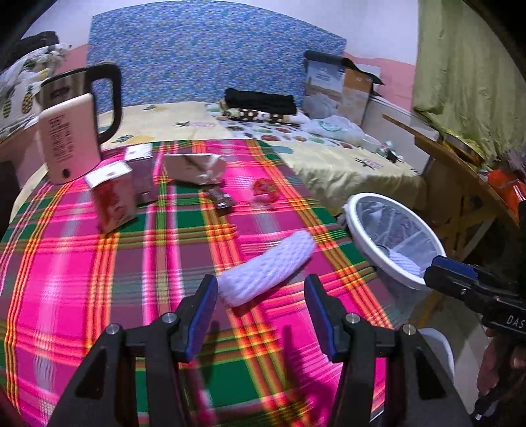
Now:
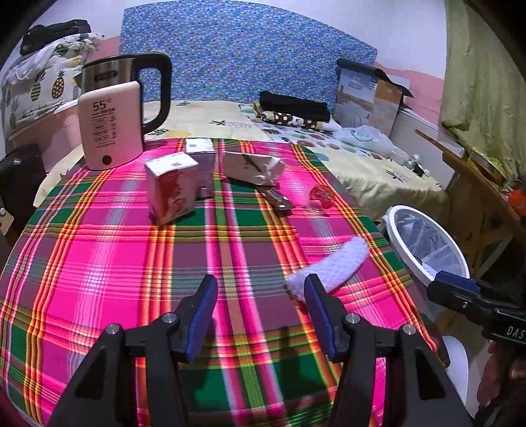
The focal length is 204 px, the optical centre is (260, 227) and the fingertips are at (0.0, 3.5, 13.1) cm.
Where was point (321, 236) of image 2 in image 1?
[263, 233]
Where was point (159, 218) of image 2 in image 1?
[103, 227]
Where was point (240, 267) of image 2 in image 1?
[174, 270]
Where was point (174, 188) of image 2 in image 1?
[111, 197]
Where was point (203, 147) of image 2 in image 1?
[140, 154]
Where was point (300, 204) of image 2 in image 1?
[244, 200]
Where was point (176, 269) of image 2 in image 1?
[117, 275]
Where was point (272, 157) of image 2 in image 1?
[211, 155]
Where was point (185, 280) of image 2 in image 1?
[124, 286]
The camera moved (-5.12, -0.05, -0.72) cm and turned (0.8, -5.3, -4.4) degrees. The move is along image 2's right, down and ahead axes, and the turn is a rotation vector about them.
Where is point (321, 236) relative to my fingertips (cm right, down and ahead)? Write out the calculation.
Same point in image 1: (263, 233)
Lens distortion: small
With the camera's turn undone = (263, 233) rotated by (-0.8, 5.3, 4.4) degrees = (281, 237)
Disparity in x = 281 - 321 = -40 px
Pixels from centre = 281 - 260 = 21 px
Depth = (focal length * move right - pixels from centre * move ahead) / disparity = (204 * (-5.12) - 21 * (-0.72)) / (-40) = (-1044.48 - (-15.12)) / (-40) = -1029.36 / (-40) = 25.7 cm
Right of the camera ~ 8.0 cm
Down from the camera ~ 1.3 cm
Offset = (right, down, depth) - fingertips = (8.0, 1.3, 25.7) - (0.0, 3.5, 13.1) = (8.0, -2.2, 12.6) cm
Would the fingertips close on that exact spot? no
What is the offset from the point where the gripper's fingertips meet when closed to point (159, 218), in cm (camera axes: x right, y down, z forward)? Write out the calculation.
Same point in image 1: (103, 227)
Lens distortion: too large to triangulate
Estimated depth ~ 21.2 cm
Right of the camera ~ -11.5 cm
Down from the camera ~ -1.0 cm
Offset = (right, down, depth) - fingertips = (-11.5, -1.0, 21.2) - (0.0, 3.5, 13.1) = (-11.5, -4.5, 8.1) cm
Would the fingertips close on that exact spot? no
